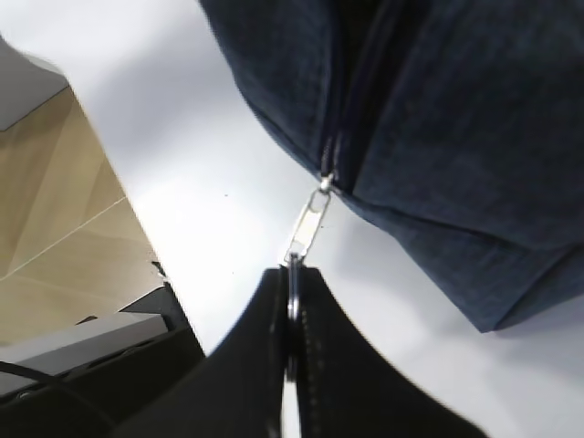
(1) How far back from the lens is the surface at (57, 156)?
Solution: Approximately 122 centimeters.
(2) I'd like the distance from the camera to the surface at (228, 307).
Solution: 20 centimeters or so.
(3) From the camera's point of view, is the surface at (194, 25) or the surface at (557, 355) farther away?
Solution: The surface at (194, 25) is further away.
